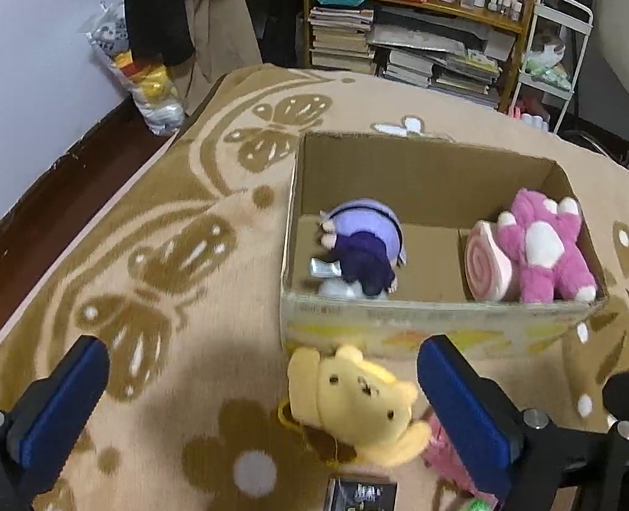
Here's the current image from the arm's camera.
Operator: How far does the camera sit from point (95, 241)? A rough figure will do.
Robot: The camera is 377 millimeters from point (95, 241).
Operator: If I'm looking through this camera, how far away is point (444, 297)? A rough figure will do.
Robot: Somewhere near 335 millimeters.
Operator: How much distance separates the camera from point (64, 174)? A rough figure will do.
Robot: It's about 995 millimeters away.
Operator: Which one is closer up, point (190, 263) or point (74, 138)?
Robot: It's point (190, 263).
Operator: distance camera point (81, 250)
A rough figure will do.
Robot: It's about 369 millimeters away.
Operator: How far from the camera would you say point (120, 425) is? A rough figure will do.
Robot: The camera is 255 millimeters from point (120, 425).
